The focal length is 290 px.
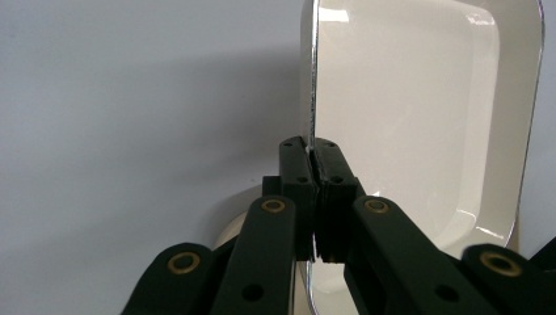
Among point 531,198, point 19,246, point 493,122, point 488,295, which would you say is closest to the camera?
point 488,295

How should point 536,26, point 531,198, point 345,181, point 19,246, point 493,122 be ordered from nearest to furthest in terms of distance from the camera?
point 345,181 → point 19,246 → point 536,26 → point 493,122 → point 531,198

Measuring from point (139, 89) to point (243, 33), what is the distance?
7.1 cm

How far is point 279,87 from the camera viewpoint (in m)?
0.192

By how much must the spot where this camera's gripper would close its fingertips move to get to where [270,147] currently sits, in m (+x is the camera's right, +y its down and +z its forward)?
(-0.015, -0.009, 0.083)

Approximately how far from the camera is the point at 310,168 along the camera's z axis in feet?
0.307

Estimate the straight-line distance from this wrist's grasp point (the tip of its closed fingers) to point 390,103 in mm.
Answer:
81

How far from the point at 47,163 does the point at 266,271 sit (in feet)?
0.447

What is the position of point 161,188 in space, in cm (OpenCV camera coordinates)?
(-6.6, 1.7, 16.2)

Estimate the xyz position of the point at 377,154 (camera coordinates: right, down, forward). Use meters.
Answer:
(0.058, -0.002, 0.168)

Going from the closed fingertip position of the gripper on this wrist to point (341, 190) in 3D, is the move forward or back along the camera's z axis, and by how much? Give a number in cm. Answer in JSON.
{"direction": "back", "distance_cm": 3.0}

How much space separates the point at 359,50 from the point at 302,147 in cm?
6.8

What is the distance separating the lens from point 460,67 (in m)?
0.169

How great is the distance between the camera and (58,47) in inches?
5.20

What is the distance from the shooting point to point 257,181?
0.630ft

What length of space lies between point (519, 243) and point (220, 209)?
448 millimetres

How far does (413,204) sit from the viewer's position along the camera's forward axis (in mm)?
185

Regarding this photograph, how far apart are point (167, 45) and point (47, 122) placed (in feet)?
0.228

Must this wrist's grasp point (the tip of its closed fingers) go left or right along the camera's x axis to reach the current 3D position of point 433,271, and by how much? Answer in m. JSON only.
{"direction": "right", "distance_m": 0.020}

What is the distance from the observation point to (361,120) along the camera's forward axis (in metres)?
0.160

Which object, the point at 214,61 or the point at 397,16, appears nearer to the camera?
the point at 397,16

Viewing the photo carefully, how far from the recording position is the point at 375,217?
2.77 inches

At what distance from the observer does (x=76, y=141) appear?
13.9cm

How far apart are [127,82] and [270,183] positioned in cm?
10.5

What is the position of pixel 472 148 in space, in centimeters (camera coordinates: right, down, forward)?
(12.8, -0.6, 18.5)

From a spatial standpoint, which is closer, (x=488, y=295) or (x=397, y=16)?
(x=488, y=295)
